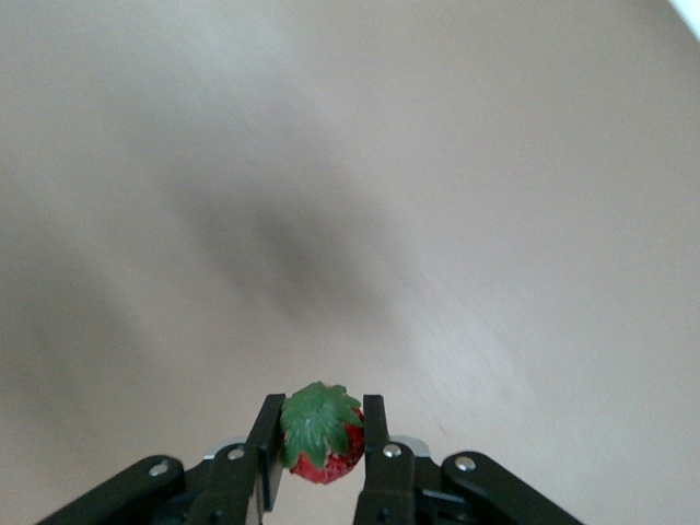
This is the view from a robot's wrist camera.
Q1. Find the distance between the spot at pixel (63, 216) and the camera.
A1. About 28.5 centimetres.

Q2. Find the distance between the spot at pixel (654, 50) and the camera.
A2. About 26.6 centimetres.

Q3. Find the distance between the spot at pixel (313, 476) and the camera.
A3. About 12.9 centimetres.

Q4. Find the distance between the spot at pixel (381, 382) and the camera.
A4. About 27.7 centimetres.

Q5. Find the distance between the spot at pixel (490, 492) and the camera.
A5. About 9.7 centimetres.

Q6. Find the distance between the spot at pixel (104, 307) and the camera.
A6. About 28.5 centimetres.

